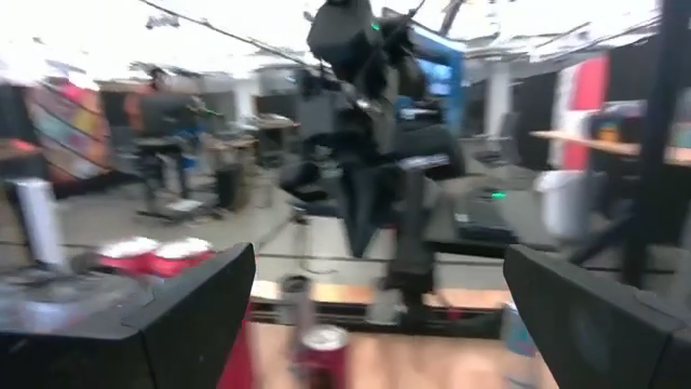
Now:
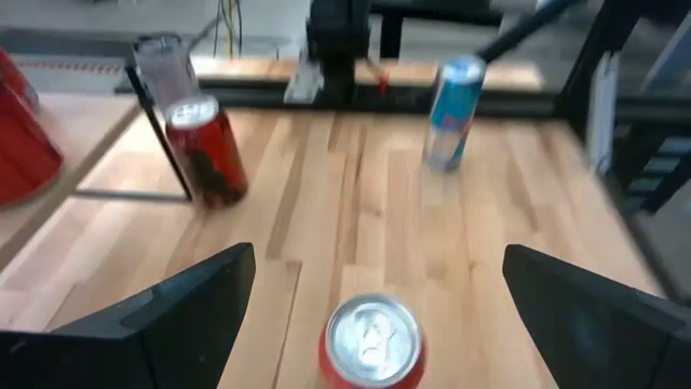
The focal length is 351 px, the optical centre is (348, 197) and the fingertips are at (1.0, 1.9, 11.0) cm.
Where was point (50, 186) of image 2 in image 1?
out of view
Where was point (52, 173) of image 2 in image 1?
[251, 388]
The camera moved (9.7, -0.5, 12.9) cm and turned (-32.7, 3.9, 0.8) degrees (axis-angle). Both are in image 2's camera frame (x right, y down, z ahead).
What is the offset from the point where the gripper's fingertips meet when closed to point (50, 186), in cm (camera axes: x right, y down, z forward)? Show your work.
Match in image 1: out of view, so can't triangulate
Depth ~ 25.0 cm
Right of the camera ~ -21.6 cm
Down from the camera ~ -0.8 cm
From the fingertips = (right, down, depth) - fingertips = (-21.6, -0.8, 25.0) - (1.0, 1.9, 11.0) = (-22.6, -2.7, 14.0) cm
Is that point where the fingertips would close? no
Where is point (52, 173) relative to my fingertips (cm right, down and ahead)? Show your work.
Match in image 1: (251, 388)
Lens distortion: small
With the camera's turn undone = (251, 388) rotated by (32.7, -3.9, -0.8) degrees = (239, 174)
Parallax in x = 239 - 52 = 187 px
Pixels from centre = 239 - 348 = -109 px
Depth = (focal length * move right - pixels from centre * move ahead) / parallax = (351 * 9.7 - (-109) * 12.9) / 187 = (3404.7 - (-1406.1)) / 187 = 4810.8 / 187 = 25.7 cm
Right of the camera ~ -22.0 cm
Down from the camera ~ -1.8 cm
From the fingertips = (right, down, depth) - fingertips = (-22.0, -1.8, 25.7) - (1.0, 1.9, 11.0) = (-23.0, -3.7, 14.7) cm
Is that point where the fingertips would close? no
